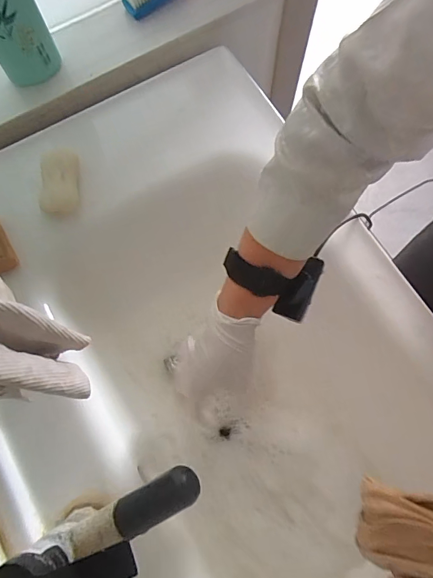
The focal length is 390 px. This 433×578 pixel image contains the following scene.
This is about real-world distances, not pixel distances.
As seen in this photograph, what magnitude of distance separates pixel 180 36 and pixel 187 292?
1.168ft

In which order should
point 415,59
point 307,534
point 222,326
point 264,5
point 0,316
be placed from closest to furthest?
point 415,59
point 0,316
point 222,326
point 307,534
point 264,5

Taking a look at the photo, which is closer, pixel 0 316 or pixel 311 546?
pixel 0 316

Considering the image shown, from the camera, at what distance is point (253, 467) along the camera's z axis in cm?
51.7

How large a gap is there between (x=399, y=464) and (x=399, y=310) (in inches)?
7.54

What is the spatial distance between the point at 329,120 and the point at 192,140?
0.267 metres

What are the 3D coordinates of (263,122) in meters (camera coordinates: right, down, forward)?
(0.062, -0.217, 0.509)

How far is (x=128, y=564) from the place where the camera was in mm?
231

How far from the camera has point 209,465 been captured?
516 mm

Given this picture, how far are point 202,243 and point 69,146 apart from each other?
0.210m

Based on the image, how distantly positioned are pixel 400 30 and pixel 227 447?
0.480m

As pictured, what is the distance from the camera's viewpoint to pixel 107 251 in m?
0.512

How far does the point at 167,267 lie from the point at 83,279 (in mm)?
114

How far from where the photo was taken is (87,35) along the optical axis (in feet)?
1.733

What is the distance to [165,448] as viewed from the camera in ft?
1.697

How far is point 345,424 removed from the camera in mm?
514

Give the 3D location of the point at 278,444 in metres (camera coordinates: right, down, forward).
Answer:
(0.083, 0.208, 0.524)

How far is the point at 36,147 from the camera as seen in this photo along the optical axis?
1.651 ft

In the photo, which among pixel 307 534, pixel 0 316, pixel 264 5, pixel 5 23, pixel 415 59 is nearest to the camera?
pixel 415 59

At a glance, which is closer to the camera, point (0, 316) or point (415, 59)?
point (415, 59)

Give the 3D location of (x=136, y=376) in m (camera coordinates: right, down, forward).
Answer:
(-0.111, 0.121, 0.541)

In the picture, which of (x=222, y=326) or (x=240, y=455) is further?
(x=240, y=455)

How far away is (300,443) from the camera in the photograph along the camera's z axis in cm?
52.0
